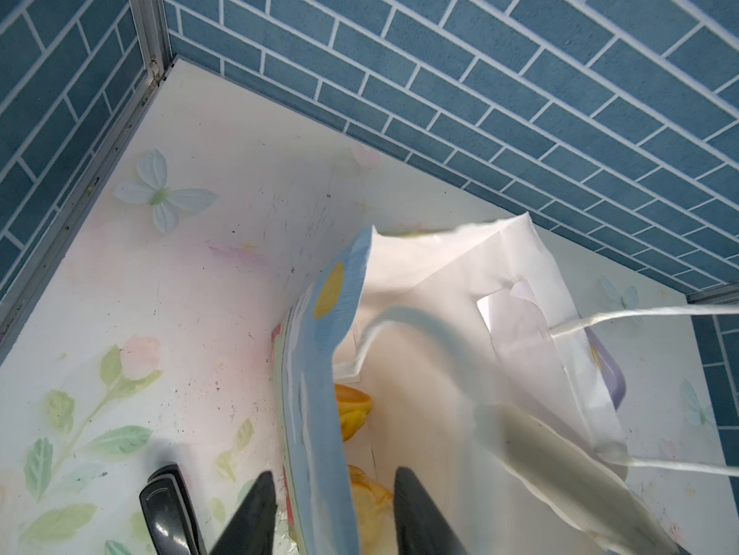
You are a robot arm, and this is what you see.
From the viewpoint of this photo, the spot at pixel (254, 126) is 48.6 centimeters away.
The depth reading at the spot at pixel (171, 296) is 34.7 centimeters.
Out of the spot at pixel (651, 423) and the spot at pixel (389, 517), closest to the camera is the spot at pixel (389, 517).
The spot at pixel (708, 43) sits 42.0 centimeters from the camera.
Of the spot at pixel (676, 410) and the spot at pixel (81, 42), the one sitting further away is the spot at pixel (676, 410).
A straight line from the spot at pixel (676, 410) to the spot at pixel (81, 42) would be 107.1 centimeters long.
